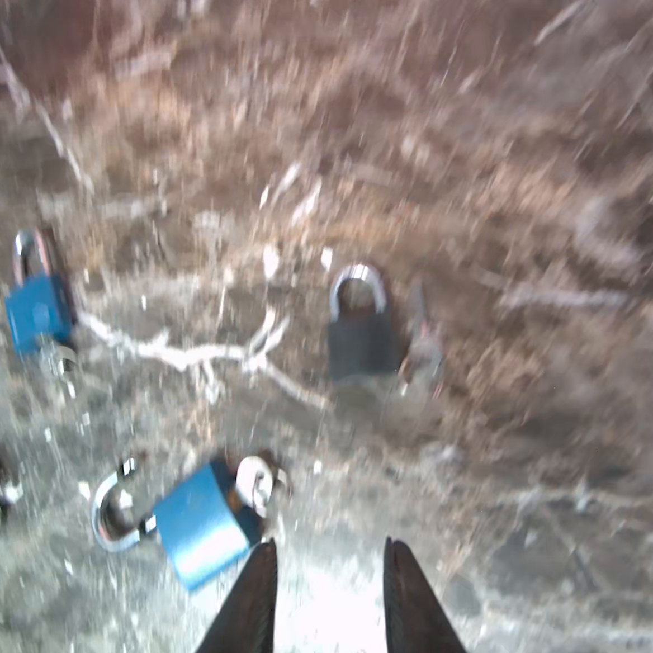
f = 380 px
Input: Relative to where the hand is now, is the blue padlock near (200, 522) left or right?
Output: Left.
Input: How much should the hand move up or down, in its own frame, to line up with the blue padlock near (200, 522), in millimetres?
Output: 59 mm down.
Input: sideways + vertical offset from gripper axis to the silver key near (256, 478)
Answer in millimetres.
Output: 32 mm left; 47 mm down.
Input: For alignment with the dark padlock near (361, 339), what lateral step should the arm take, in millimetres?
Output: 18 mm right.
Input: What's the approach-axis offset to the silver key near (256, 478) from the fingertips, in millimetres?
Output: 74 mm.
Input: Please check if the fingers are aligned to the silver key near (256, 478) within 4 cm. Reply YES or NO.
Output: NO.
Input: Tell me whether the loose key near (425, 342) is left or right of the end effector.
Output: Right.
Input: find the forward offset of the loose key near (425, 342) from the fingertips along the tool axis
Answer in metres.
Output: 0.094 m.
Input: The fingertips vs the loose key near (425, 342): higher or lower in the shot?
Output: Lower.
